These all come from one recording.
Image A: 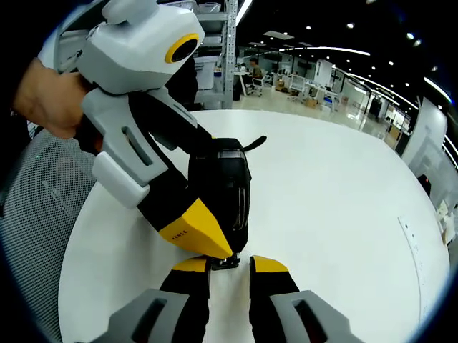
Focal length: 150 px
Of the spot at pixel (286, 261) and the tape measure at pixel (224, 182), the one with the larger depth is the spot at pixel (286, 261).
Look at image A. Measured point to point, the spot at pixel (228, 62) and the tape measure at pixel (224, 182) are 865 mm apart.
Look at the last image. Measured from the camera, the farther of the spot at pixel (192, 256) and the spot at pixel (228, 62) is the spot at pixel (228, 62).
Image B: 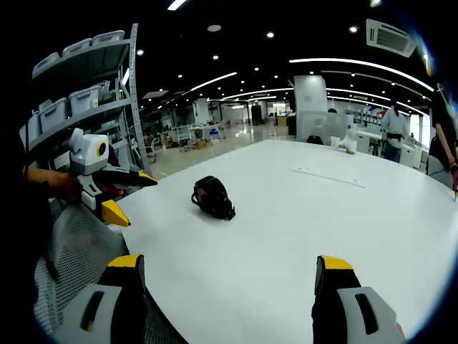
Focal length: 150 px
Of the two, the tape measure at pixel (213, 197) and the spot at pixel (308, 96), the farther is the spot at pixel (308, 96).
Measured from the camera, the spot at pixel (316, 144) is 1017 mm away.
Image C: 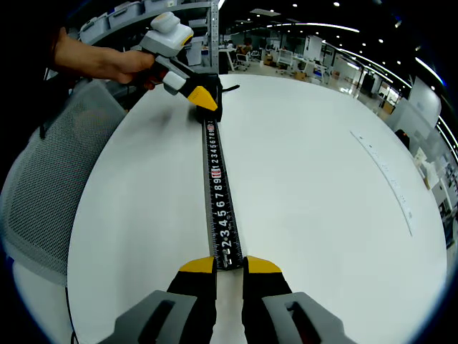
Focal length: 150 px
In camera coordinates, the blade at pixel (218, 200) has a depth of 147 mm.
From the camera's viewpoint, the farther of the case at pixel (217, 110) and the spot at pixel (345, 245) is the case at pixel (217, 110).
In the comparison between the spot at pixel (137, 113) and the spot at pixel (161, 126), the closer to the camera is the spot at pixel (161, 126).
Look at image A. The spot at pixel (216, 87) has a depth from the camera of 963 mm.
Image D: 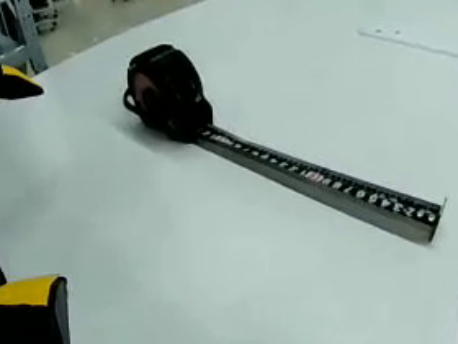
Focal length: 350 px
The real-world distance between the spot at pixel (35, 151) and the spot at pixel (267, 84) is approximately 293 mm.
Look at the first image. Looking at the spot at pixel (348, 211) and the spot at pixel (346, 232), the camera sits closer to the spot at pixel (346, 232).
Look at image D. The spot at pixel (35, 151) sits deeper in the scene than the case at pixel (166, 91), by 53 mm.
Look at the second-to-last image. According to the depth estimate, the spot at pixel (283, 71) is 3445 mm from the camera.
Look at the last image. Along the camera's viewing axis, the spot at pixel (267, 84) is 403 mm out.
